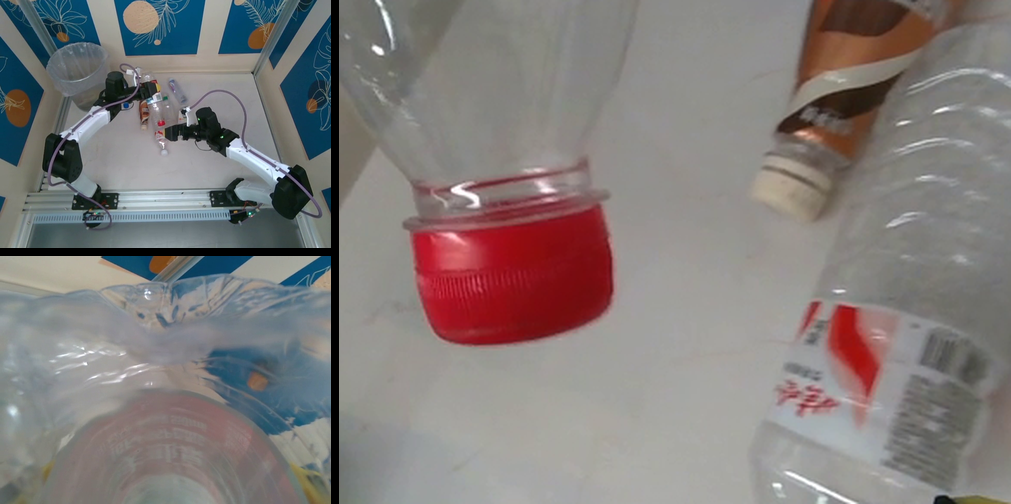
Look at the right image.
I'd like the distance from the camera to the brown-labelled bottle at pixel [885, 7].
29.2 cm
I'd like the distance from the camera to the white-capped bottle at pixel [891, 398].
20.9 cm
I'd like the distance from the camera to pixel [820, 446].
21.3 cm
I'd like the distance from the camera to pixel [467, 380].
40.6 cm
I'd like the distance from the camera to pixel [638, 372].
33.9 cm
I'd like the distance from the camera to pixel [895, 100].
25.6 cm
